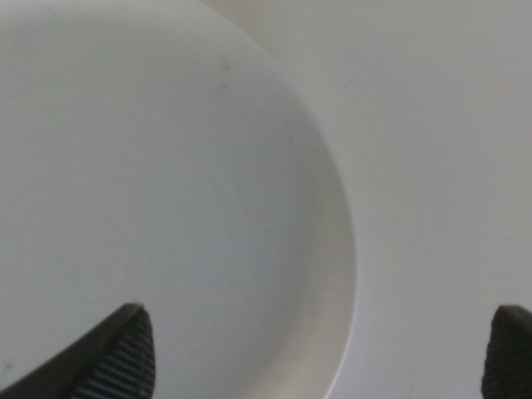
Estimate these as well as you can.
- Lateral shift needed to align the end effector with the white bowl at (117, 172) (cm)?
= left: 6.5
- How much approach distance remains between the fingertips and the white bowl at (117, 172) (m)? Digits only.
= 0.077
